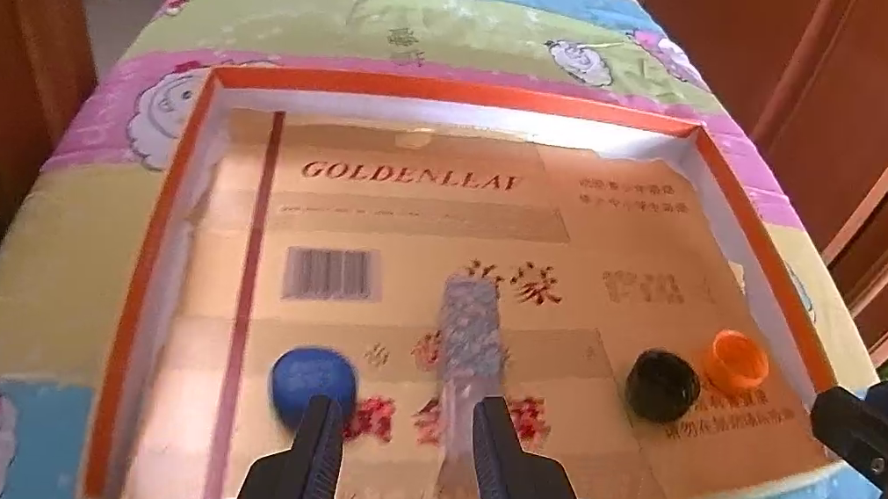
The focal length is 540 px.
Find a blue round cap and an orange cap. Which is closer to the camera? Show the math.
Blue round cap: at (306, 373), depth ≈ 17.5 cm
Orange cap: at (735, 361), depth ≈ 21.2 cm
Depths: 17.5 < 21.2
Closer: blue round cap
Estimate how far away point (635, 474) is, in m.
0.175
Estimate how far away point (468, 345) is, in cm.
18.3
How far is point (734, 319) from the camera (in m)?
0.243
